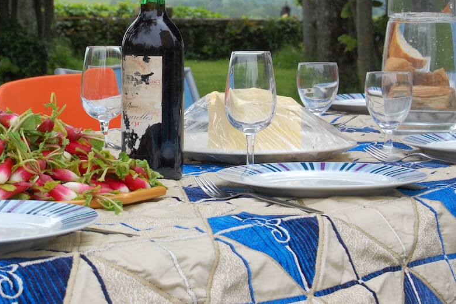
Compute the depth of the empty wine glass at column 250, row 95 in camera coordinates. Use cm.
Around 152.4 centimetres
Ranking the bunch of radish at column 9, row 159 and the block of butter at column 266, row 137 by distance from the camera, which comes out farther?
The block of butter
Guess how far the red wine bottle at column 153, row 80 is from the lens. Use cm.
Around 149.6 centimetres
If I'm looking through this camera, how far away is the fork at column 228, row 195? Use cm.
Around 143.0 centimetres
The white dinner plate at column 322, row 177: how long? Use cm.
Around 27.4 centimetres
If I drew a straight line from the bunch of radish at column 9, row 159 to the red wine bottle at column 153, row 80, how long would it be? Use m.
Around 0.236 metres
